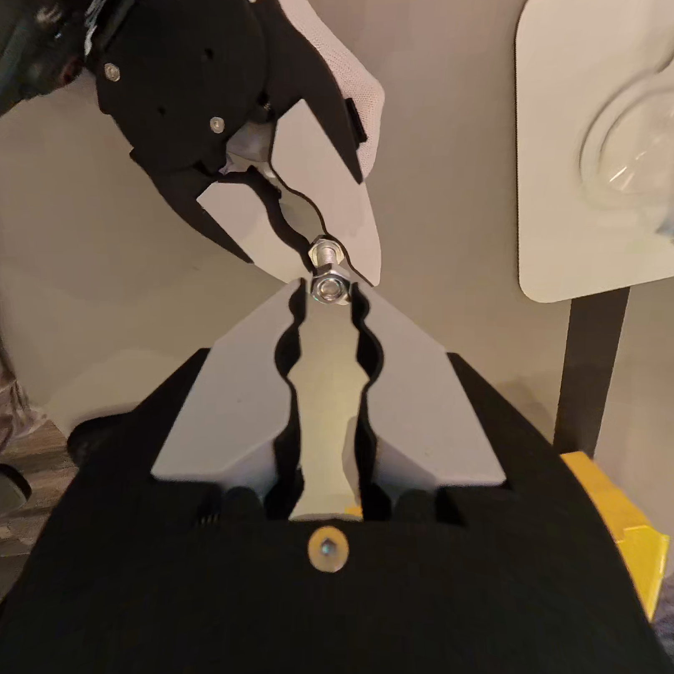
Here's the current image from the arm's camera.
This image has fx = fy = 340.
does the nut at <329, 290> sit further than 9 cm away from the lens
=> yes
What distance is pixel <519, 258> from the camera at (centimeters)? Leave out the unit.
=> 28.5
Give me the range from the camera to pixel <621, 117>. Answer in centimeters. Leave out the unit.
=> 22.6
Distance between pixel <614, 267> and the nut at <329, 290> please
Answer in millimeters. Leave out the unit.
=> 280
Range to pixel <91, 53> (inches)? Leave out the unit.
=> 4.7
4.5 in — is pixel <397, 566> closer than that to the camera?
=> yes
